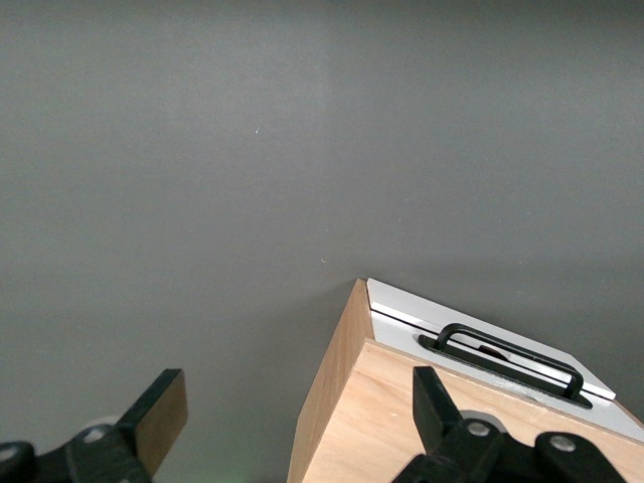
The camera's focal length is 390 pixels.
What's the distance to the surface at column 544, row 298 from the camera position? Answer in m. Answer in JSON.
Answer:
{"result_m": 0.567}
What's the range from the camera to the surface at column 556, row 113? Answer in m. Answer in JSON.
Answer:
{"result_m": 0.514}
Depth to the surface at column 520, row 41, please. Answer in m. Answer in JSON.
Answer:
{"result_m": 0.498}
